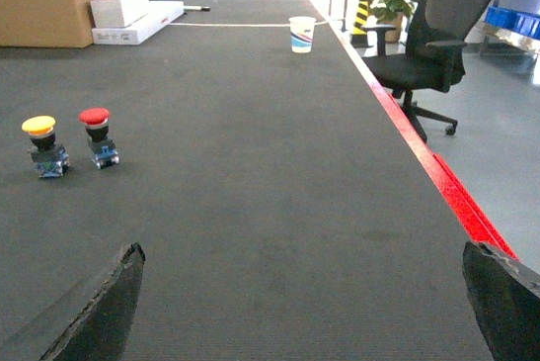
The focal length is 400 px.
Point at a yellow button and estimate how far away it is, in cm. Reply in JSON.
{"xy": [39, 125], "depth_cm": 50.7}
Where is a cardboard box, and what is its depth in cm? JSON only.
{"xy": [115, 11], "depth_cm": 115.0}
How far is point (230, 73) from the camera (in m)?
0.957
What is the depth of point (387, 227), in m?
0.459
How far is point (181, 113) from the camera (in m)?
0.749
